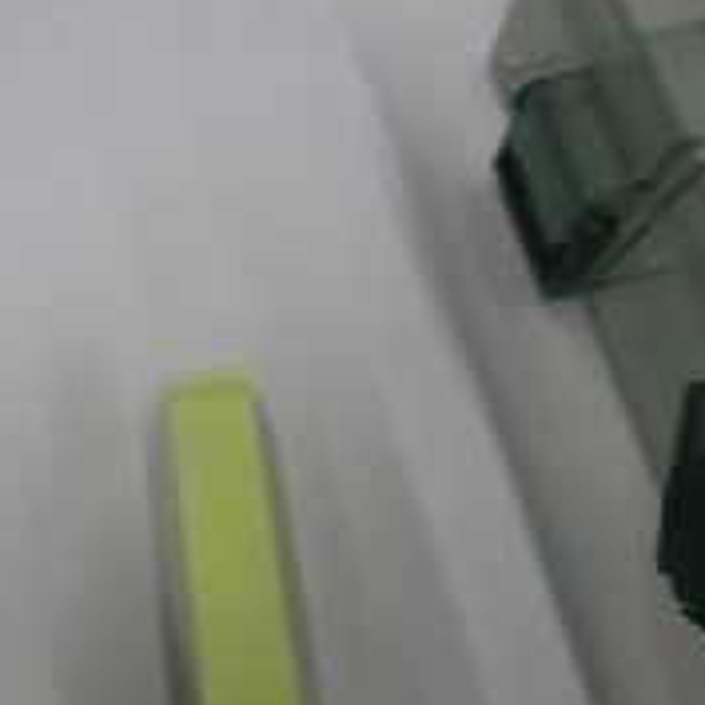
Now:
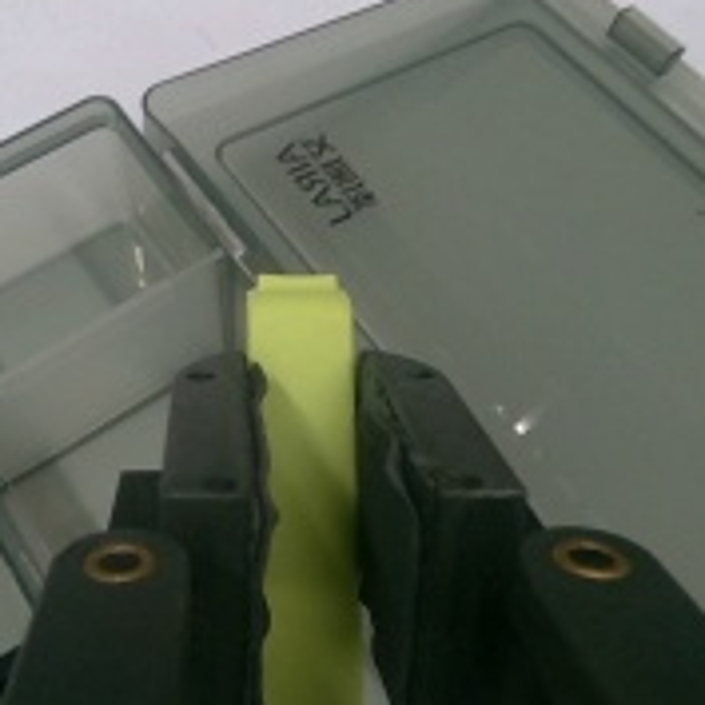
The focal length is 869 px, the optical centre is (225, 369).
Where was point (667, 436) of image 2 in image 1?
out of view
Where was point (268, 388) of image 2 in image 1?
moved
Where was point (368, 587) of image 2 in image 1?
on the gripper
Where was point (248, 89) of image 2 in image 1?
out of view
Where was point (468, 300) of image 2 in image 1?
out of view
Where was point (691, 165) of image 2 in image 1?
out of view
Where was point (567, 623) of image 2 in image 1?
on the gripper
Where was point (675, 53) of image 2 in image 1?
out of view
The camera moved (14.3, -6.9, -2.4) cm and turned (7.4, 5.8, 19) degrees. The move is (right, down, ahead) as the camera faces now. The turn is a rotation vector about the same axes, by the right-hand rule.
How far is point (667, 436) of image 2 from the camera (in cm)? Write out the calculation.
In image 1: out of view, so can't triangulate
Estimated depth ~ 18.8 cm
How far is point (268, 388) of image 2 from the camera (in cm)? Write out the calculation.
In image 1: it moved, so can't triangulate
Estimated depth ~ 8.9 cm
